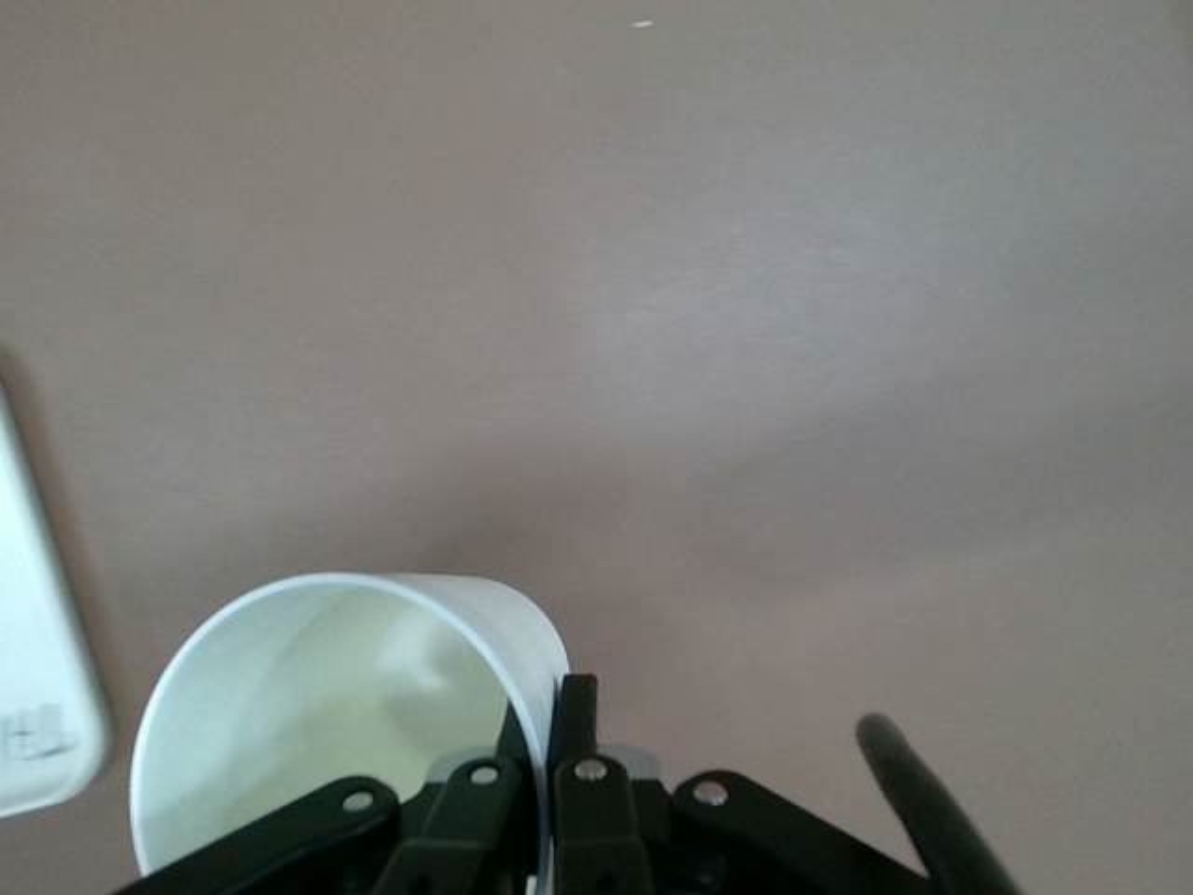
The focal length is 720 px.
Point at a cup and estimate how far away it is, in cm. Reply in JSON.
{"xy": [321, 679], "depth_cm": 17.5}
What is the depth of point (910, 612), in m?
0.317
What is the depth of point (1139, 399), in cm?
30.7
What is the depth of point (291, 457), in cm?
32.5
